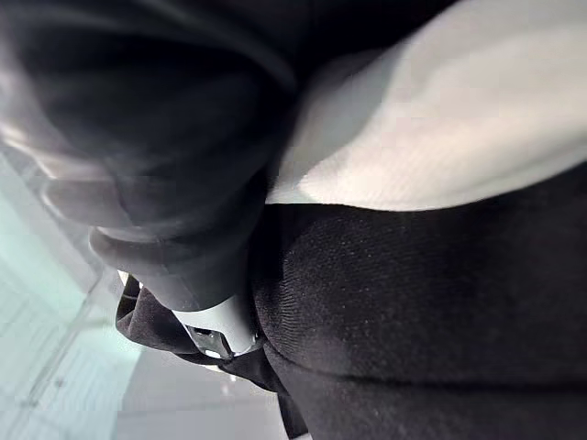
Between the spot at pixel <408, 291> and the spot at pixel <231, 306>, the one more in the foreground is the spot at pixel <408, 291>.
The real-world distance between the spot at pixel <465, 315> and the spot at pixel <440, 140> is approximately 35 mm.
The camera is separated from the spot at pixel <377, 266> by 65 mm.
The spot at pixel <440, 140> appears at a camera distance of 53 mm.
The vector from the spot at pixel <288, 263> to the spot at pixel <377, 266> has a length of 23 mm.
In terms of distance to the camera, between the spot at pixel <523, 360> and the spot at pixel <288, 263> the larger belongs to the spot at pixel <288, 263>.
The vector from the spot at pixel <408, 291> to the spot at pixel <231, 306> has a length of 51 mm.
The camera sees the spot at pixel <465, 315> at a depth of 56 mm.
